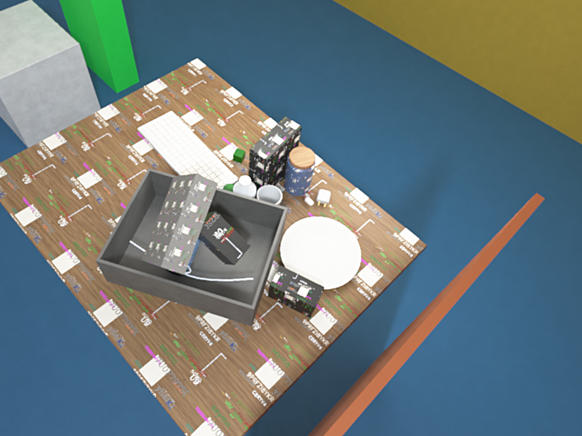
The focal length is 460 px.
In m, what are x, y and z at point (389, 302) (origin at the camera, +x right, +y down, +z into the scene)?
(0.480, 0.416, 2.288)

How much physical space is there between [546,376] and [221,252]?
1.831 metres

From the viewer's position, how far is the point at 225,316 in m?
1.179

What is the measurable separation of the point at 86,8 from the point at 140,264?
1.830 m

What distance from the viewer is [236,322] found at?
3.889 feet

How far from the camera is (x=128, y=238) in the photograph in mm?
1243

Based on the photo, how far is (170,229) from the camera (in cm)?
104.1

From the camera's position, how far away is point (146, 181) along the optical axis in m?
1.259

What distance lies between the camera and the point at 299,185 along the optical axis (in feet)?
4.466

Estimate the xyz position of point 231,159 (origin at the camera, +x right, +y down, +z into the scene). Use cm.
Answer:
(-19.0, -18.6, 146.2)

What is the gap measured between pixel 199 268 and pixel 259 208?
228 mm

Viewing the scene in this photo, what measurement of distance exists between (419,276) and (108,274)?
65.48 inches

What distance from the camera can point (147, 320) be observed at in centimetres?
116.2

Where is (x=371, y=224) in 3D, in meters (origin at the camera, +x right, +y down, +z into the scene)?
(0.239, 0.020, 1.387)

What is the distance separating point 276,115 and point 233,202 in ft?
5.599

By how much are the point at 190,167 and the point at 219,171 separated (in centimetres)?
9.2

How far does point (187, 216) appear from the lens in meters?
1.035

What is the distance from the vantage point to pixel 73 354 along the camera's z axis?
1997 mm
